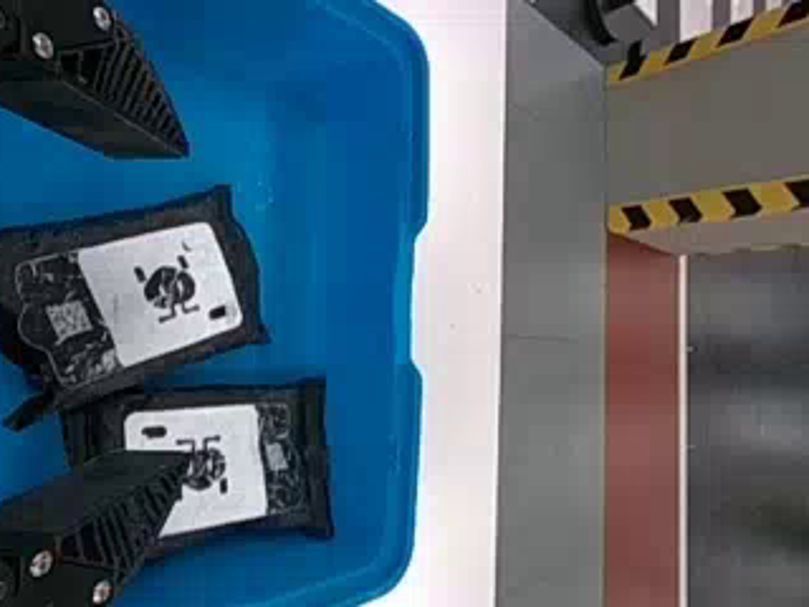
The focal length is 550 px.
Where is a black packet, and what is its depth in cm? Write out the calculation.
Location: (117, 294)
Opposite edges: (88, 217), (144, 380)
Apparent span = sqrt((144 - 88)^2 + (380 - 217)^2) = 172 px
Physical span ≈ 7.6 cm
Distance from the camera = focal length * physical span / apparent span = 550 * 7.6 / 172 = 24.3 cm
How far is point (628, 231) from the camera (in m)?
2.291
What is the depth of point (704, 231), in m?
2.252
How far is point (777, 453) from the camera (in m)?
4.144
